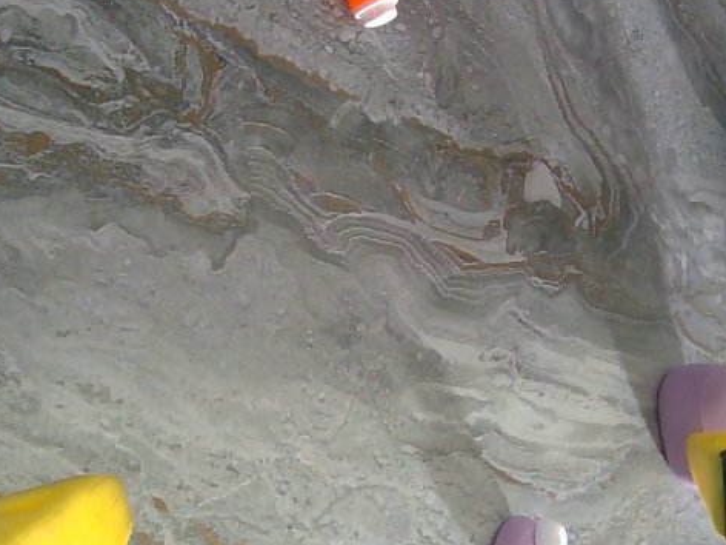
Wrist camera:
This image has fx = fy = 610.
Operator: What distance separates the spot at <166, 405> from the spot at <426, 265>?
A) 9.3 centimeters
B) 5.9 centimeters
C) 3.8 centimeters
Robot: A
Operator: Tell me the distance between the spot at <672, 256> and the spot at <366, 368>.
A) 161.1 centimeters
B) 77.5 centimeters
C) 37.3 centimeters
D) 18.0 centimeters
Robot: D
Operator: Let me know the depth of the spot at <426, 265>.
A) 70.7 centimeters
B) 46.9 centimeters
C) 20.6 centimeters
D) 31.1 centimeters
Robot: C
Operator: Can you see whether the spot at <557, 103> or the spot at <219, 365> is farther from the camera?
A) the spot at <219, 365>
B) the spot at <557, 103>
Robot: B
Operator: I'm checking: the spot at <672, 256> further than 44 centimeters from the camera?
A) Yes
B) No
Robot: B
